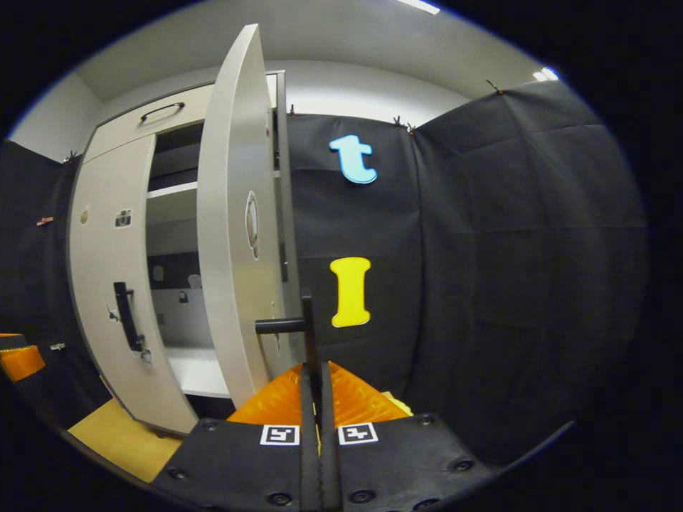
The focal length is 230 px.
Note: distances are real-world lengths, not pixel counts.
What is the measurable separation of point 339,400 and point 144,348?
0.391 metres

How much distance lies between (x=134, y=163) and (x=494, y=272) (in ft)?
3.330

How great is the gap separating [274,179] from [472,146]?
33.20 inches

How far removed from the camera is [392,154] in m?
0.959

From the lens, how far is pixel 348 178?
843 millimetres

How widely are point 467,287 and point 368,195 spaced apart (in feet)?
1.835

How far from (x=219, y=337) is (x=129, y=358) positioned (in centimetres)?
39.4

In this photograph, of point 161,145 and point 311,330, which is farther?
point 161,145

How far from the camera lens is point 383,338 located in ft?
2.892

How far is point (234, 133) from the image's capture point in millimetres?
97

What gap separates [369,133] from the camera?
3.094 ft

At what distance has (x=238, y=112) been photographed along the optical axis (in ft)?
0.333

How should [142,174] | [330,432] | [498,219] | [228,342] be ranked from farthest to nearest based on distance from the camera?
[498,219], [142,174], [228,342], [330,432]

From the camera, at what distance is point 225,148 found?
0.284 feet

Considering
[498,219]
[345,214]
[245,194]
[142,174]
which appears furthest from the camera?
[345,214]

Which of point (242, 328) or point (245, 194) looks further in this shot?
point (245, 194)

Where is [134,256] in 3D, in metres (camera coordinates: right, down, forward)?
(-0.338, -0.002, 0.264)

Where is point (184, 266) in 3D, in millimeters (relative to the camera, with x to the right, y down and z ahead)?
(-438, 31, 534)

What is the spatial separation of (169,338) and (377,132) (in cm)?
127.7

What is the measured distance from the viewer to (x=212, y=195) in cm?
8.6

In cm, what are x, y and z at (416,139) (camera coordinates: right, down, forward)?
(40.8, -67.6, 100.2)

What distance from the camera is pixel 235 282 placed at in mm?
92

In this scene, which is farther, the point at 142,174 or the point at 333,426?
the point at 142,174
